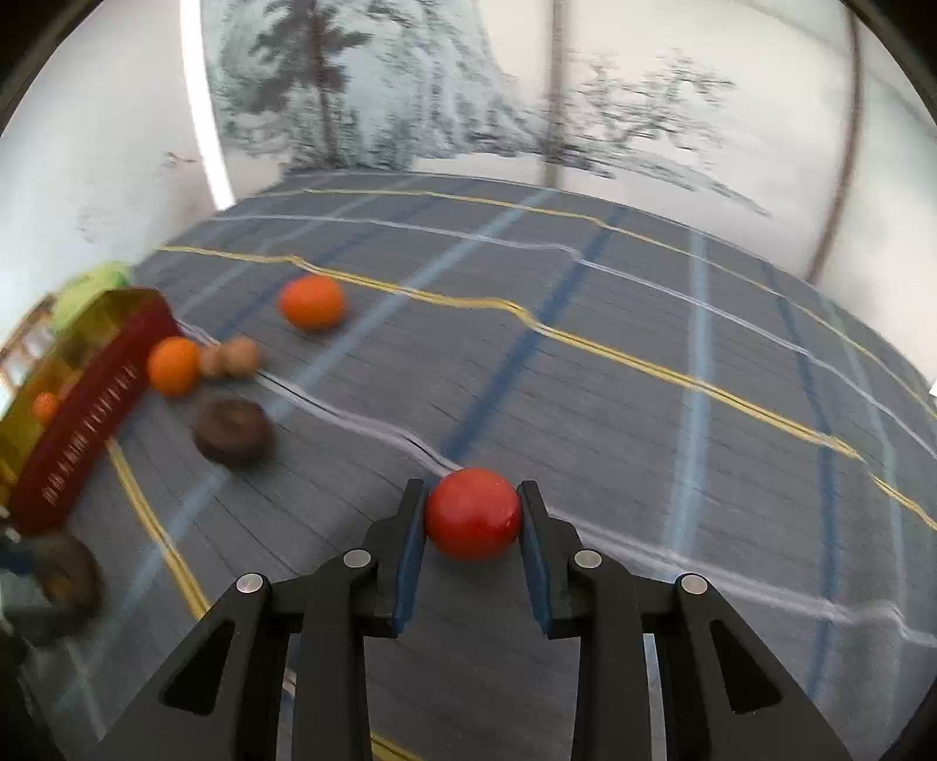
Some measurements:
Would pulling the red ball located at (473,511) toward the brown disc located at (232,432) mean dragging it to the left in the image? yes
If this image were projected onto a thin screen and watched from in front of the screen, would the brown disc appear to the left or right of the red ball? left
